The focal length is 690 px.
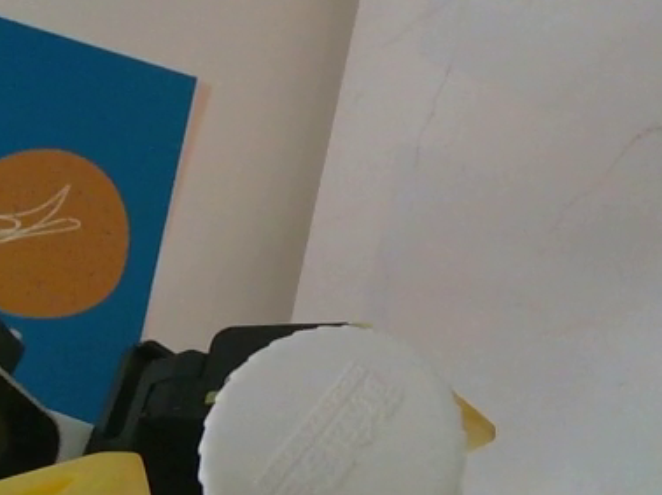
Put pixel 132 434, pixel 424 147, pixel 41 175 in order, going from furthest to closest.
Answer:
pixel 41 175, pixel 424 147, pixel 132 434

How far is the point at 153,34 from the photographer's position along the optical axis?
2.335 feet

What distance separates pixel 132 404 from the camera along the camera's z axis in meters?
0.182

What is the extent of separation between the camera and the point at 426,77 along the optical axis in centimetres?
56.3

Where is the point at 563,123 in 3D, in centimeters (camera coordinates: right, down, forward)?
(14.0, -7.5, 40.3)

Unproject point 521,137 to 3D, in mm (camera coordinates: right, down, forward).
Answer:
(123, -72, 437)

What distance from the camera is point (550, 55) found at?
425mm

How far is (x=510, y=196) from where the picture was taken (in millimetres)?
434

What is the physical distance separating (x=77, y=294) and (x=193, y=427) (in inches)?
22.20

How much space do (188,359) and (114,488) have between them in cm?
9.5

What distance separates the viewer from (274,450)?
104 millimetres

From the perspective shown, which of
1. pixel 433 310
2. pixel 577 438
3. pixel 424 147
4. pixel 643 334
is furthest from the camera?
pixel 424 147

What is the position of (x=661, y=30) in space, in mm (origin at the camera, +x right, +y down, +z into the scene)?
(174, -115, 347)

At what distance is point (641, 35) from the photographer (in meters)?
0.359

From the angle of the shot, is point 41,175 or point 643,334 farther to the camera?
point 41,175

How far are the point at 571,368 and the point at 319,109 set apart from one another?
0.507 metres

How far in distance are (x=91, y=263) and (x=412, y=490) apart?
648 millimetres

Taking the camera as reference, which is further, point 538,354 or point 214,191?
point 214,191

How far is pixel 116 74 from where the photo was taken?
0.698 m

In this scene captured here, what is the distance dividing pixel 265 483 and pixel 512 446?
0.318 m

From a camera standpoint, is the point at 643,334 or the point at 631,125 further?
the point at 631,125

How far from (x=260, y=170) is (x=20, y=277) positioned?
0.259 m

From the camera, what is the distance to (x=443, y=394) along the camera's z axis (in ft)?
0.350
